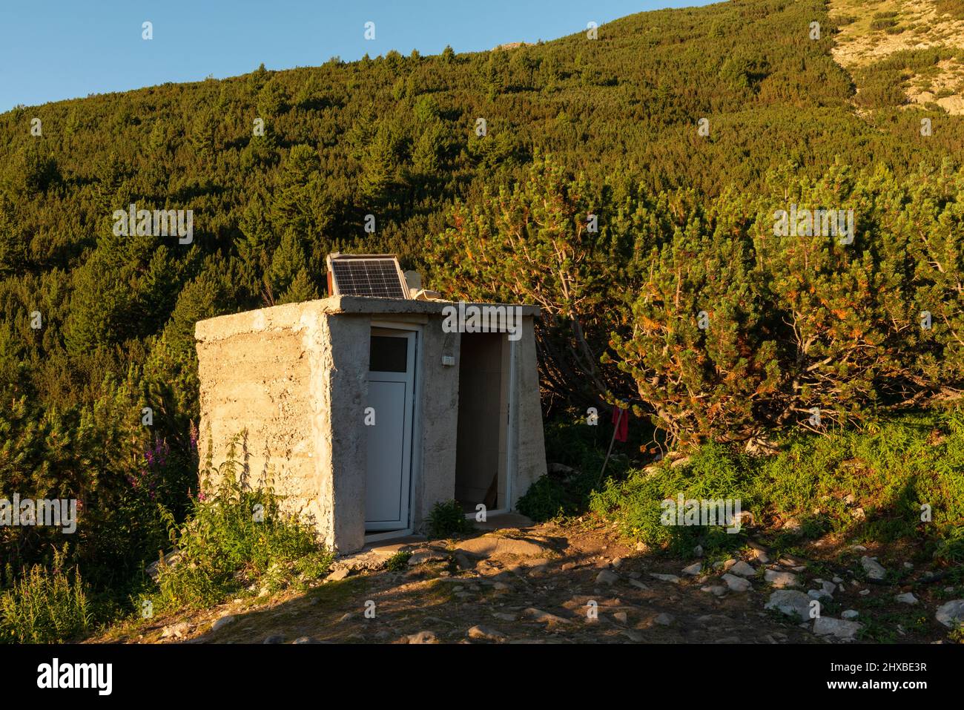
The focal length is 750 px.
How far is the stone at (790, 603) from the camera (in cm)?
581.2
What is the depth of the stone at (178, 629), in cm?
599.2
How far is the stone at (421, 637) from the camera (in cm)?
464.1
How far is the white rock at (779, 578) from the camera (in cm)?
632.0
